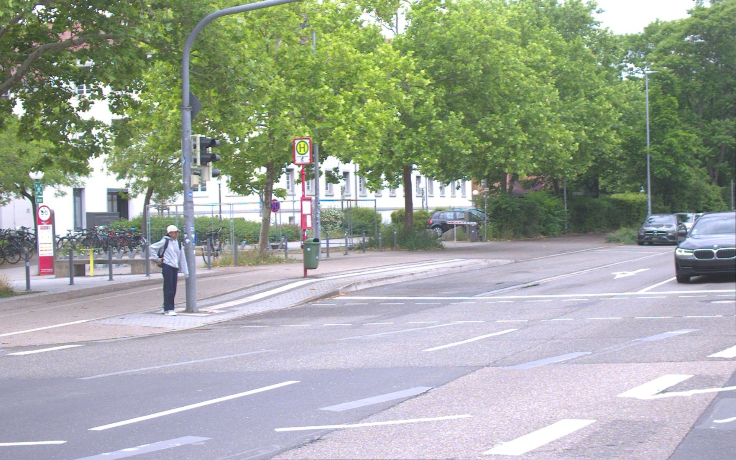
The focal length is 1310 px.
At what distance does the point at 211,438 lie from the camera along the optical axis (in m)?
9.64

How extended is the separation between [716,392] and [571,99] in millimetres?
50242

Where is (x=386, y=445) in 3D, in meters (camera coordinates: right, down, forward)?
(0.15, 1.51, 9.11)

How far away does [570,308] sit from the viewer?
887 inches

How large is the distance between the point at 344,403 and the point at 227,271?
2337cm

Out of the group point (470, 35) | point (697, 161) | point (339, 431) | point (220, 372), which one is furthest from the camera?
point (697, 161)

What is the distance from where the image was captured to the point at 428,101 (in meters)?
47.7

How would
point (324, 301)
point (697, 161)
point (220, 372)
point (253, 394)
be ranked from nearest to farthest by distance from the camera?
point (253, 394)
point (220, 372)
point (324, 301)
point (697, 161)

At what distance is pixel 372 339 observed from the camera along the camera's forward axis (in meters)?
17.8

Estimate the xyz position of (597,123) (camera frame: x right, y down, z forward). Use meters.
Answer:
(10.99, -4.78, 62.17)

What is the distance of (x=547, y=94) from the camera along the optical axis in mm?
52212

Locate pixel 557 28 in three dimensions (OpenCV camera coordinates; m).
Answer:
(9.56, -9.73, 65.44)

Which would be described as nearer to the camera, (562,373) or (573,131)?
(562,373)

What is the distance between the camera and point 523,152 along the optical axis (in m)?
49.8

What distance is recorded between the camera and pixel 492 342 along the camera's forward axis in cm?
1660

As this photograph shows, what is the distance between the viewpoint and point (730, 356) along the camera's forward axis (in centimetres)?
1385

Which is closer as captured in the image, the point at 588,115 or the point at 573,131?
the point at 573,131

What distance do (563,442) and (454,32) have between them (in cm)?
4721

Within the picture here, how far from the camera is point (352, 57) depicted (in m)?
39.3

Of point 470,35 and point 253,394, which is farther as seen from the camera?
point 470,35

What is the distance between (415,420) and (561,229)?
200 ft

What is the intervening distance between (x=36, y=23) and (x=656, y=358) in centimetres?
1619

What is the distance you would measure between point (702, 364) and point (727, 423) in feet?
12.1
